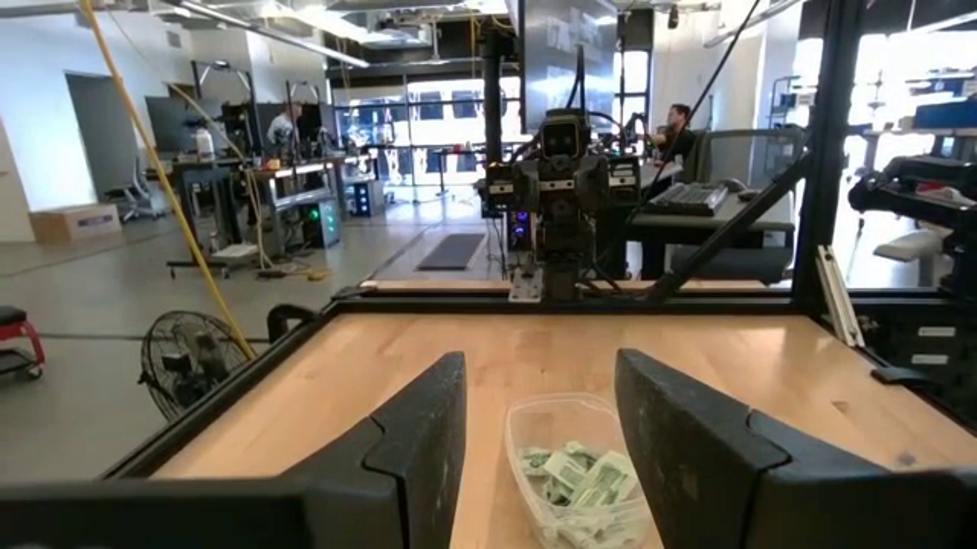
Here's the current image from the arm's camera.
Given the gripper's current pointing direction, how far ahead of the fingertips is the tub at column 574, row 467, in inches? 8.4 in.
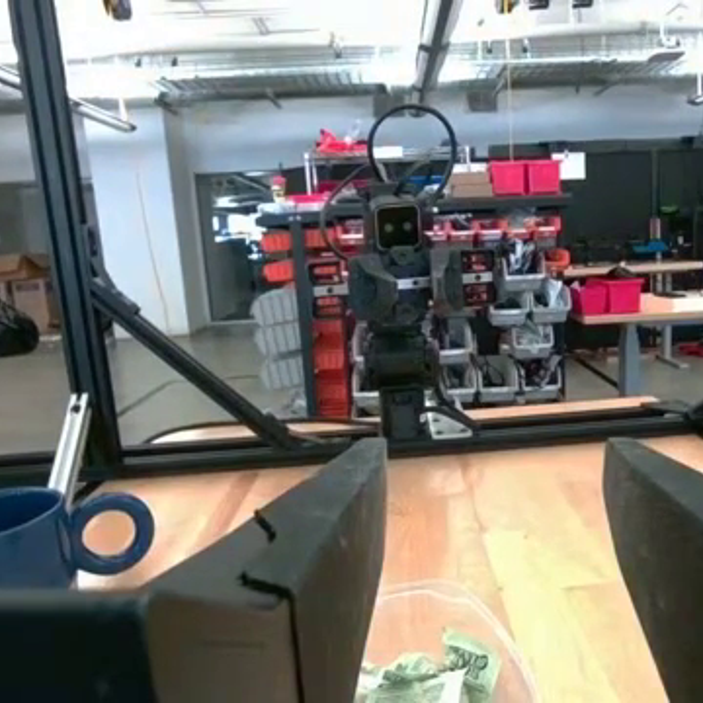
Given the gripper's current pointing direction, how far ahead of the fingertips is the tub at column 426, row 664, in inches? 7.7 in.
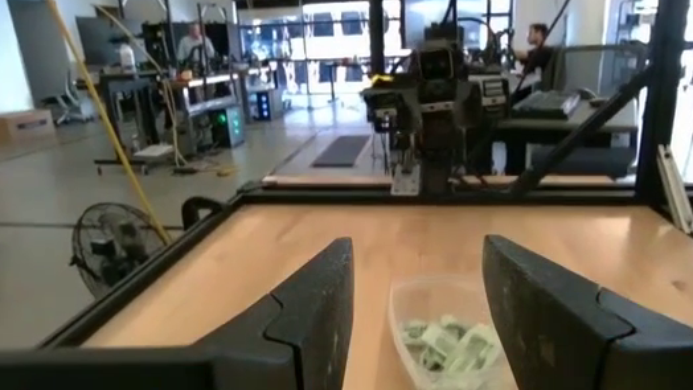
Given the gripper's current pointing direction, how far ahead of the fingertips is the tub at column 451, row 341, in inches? 8.4 in.
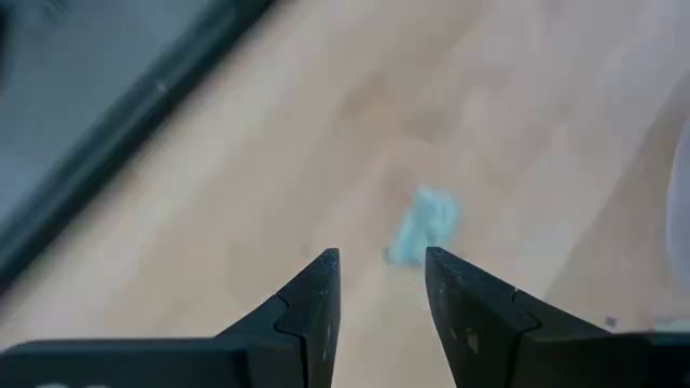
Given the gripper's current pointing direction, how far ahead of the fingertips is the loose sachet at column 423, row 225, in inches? 4.6 in.
